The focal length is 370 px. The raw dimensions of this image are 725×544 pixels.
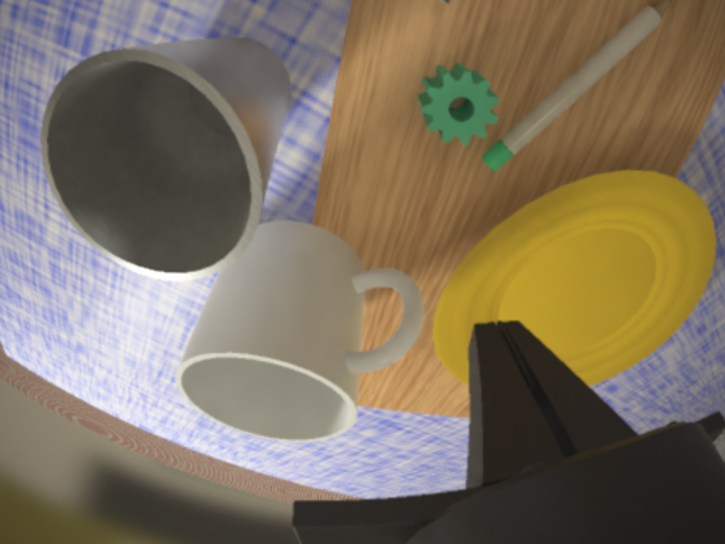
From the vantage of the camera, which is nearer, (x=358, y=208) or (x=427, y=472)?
(x=358, y=208)

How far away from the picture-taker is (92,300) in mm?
273

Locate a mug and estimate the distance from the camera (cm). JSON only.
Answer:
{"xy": [292, 325], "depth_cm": 15.4}

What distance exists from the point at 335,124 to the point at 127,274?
199 millimetres

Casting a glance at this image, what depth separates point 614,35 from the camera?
118 millimetres

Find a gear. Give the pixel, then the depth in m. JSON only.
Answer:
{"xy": [464, 113], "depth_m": 0.148}

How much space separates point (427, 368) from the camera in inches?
11.77

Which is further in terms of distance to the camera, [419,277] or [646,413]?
[646,413]

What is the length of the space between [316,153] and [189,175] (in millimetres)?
65

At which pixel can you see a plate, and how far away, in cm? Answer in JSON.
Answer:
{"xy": [586, 272], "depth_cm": 21.5}

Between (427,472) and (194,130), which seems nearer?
(194,130)

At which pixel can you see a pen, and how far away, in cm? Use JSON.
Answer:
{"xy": [575, 85], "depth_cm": 13.4}

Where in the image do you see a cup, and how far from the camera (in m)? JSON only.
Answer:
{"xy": [167, 150], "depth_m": 0.142}

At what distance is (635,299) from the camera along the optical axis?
0.229m

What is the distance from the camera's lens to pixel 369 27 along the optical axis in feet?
0.441

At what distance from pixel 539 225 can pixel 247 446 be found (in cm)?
47.2

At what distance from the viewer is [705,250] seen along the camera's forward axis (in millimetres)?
178

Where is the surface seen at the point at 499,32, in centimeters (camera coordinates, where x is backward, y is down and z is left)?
(-13.1, -10.4, -6.0)

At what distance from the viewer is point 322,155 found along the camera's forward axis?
18.1 centimetres

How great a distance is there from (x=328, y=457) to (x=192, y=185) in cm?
44.2

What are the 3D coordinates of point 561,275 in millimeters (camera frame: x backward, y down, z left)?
(-218, 2, -129)

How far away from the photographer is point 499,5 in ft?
0.402
